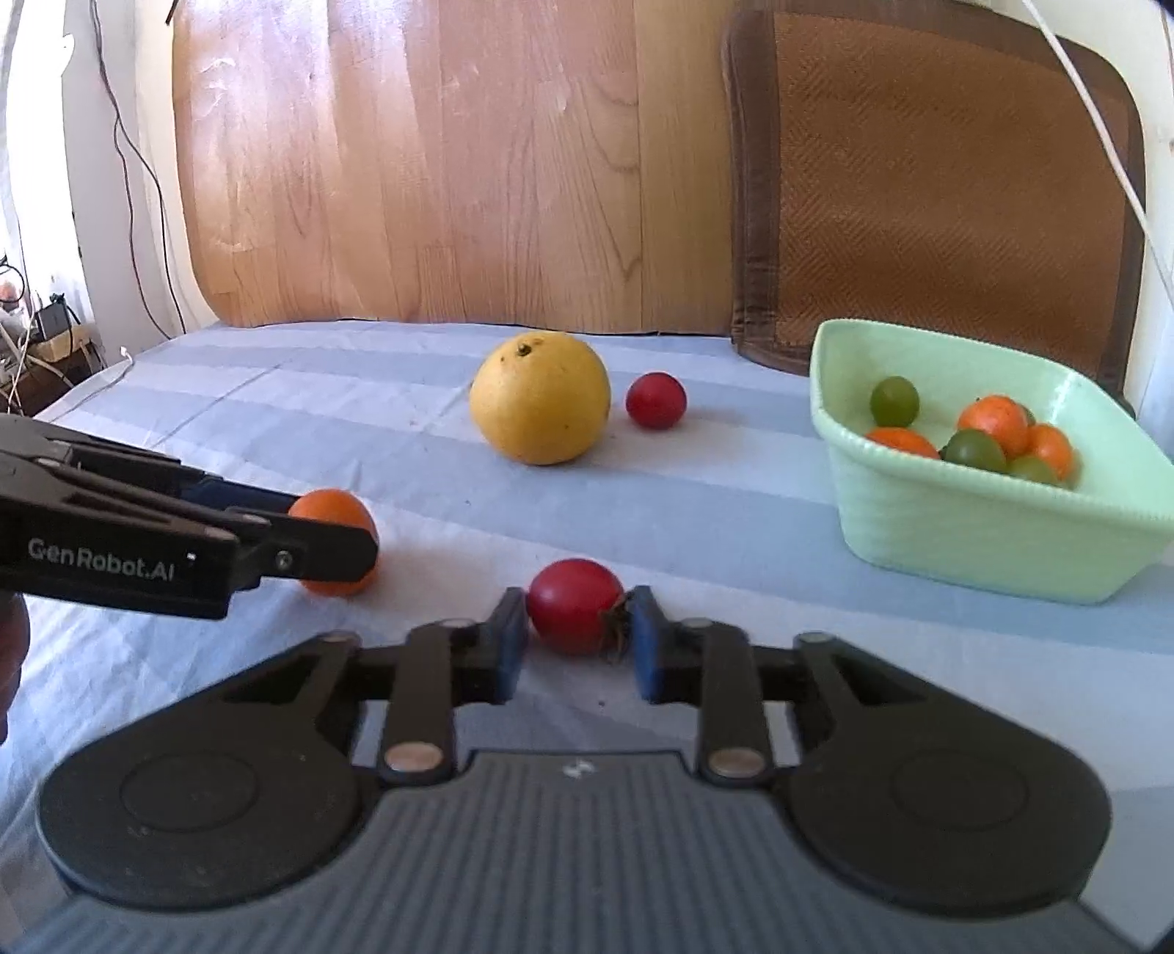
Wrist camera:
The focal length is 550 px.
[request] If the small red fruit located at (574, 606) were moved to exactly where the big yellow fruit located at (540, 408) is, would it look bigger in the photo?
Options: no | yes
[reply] no
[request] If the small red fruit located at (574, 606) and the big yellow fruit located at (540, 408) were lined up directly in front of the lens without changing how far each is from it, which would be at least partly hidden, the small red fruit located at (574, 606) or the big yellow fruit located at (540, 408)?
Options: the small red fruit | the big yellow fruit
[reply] the big yellow fruit
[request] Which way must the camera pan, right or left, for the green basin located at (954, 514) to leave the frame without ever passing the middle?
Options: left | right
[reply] left
